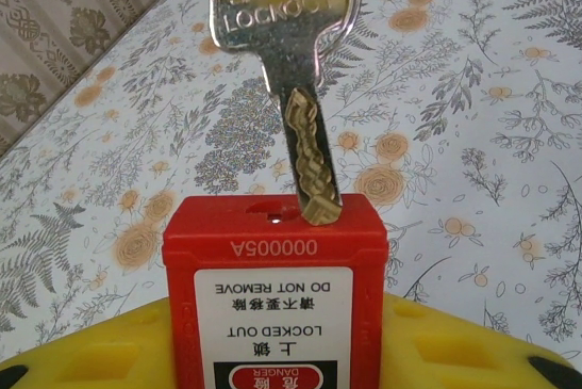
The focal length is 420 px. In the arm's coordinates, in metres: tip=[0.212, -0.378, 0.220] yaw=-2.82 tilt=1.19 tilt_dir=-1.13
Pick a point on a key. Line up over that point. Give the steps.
Key: at (280, 27)
Spot straight below the gripper: (275, 316)
Gap right in the image ≈ 0.017 m
Gap up in the image ≈ 0.026 m
Image right, in the arm's axes = (cos(yaw), sin(yaw)) = (cos(-2.82), sin(-2.82)) = (-0.949, -0.316)
Image up, in the arm's axes = (-sin(yaw), cos(yaw)) = (0.316, -0.949)
Move = gap right · image right + gap up · image up = 0.017 · (-0.949, -0.316) + 0.026 · (0.316, -0.949) = (-0.008, -0.030) m
New position = tip + move = (0.212, -0.378) + (-0.008, -0.030) = (0.204, -0.408) m
Length of the move = √((-0.008)² + (-0.030)²) = 0.031 m
Lined up before moving (within 0.02 m)? 0.031 ≥ 0.02, so no
